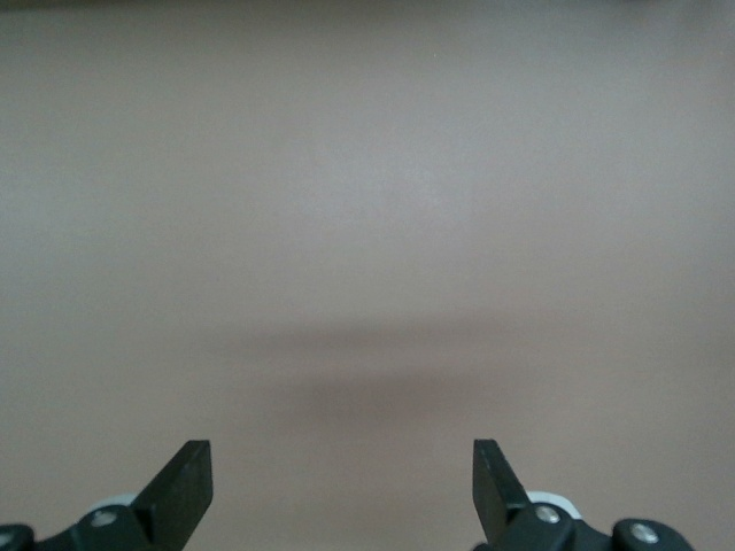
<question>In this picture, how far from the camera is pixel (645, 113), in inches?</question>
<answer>approx. 20.7 in</answer>
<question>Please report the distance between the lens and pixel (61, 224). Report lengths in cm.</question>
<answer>approx. 55.3 cm</answer>
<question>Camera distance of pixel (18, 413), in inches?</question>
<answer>approx. 22.8 in</answer>
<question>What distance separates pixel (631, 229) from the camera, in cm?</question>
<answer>approx. 53.9 cm</answer>
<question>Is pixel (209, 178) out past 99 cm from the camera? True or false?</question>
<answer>false</answer>
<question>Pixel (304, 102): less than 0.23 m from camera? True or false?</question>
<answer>false</answer>
